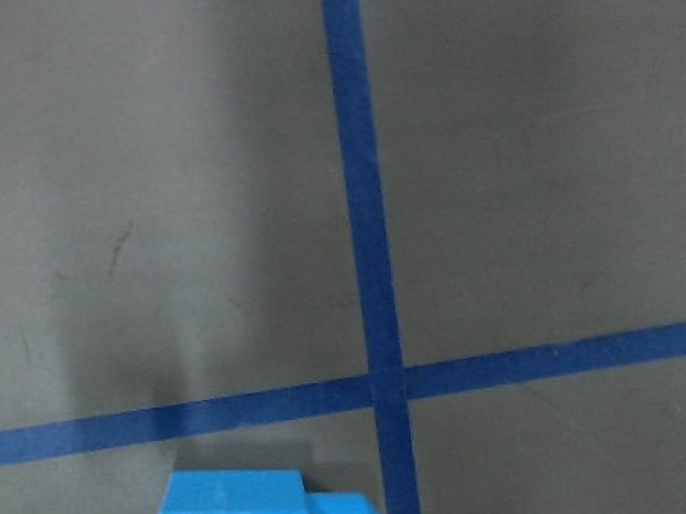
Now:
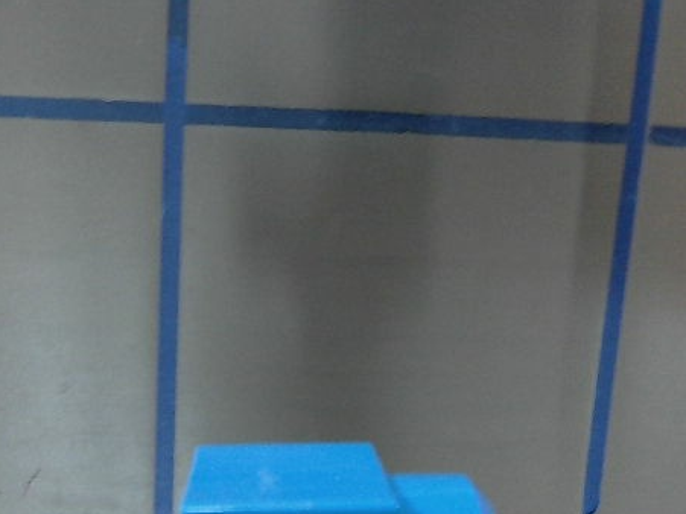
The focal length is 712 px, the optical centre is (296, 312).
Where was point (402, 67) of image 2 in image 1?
out of view
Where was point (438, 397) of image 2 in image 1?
out of view
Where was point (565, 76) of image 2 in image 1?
out of view
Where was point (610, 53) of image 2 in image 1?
out of view
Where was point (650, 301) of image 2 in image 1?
out of view
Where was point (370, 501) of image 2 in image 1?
moved
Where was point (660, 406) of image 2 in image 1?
out of view
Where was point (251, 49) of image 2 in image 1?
out of view
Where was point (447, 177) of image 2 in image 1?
out of view
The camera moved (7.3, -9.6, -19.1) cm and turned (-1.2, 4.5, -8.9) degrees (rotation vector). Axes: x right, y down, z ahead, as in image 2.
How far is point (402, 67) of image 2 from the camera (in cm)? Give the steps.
Match in image 1: out of view, so can't triangulate
Depth ~ 36.4 cm
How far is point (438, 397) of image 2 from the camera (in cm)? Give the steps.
Match in image 1: out of view, so can't triangulate
Depth ~ 40.2 cm
